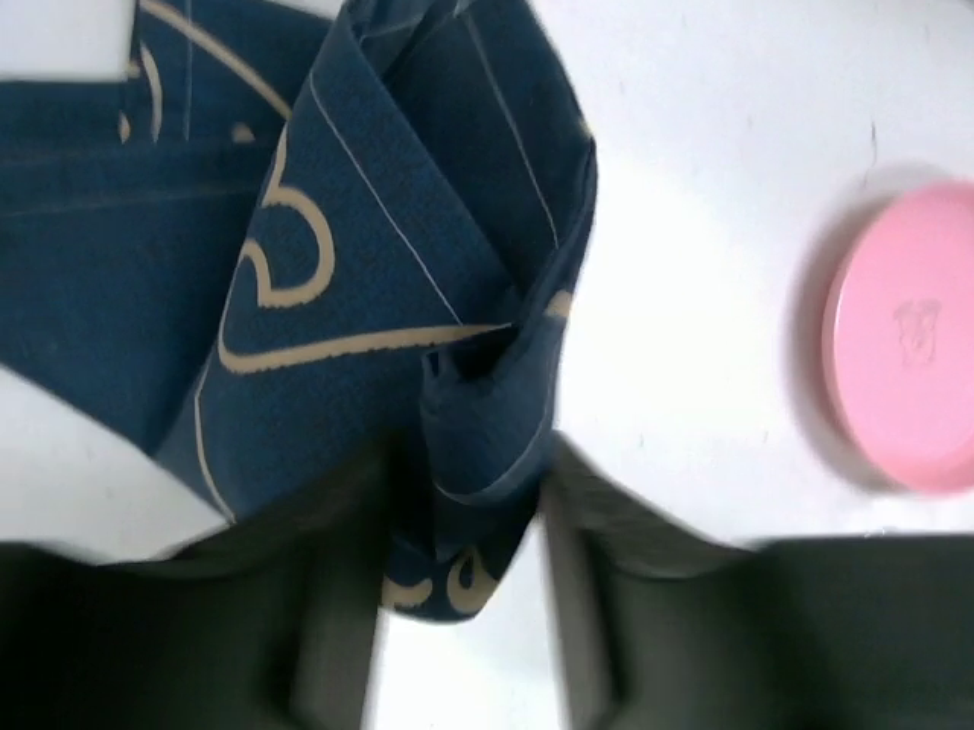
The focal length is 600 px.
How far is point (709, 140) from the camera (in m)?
0.337
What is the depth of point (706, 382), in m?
0.345
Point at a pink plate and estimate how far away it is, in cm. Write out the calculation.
Location: (898, 333)
Edges: (898, 201), (898, 482)
Span in the image = 482 - 201 = 281 px
Physical span ≈ 17.9 cm
Depth = focal length * physical span / span in the image = 600 * 17.9 / 281 = 38.2 cm
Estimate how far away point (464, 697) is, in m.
0.313
